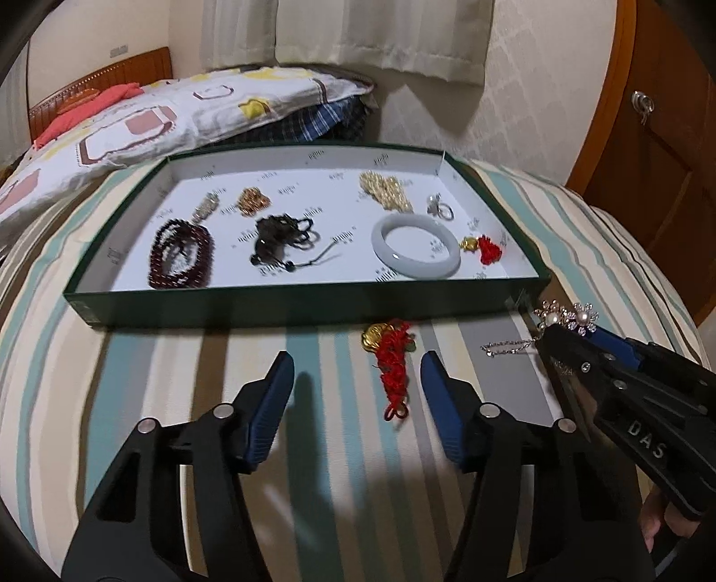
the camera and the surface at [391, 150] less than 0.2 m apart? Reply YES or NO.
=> NO
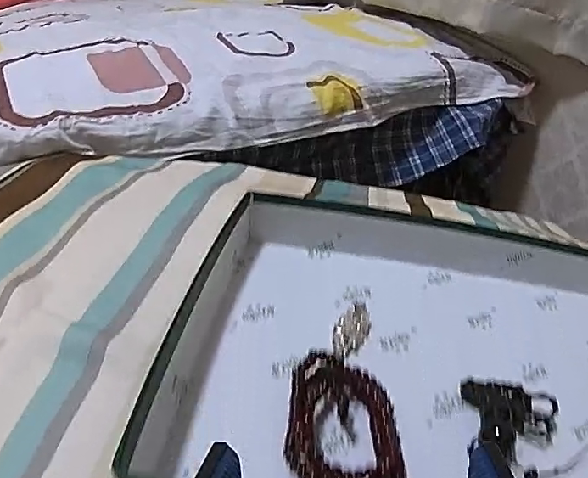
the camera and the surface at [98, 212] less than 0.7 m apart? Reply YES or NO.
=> YES
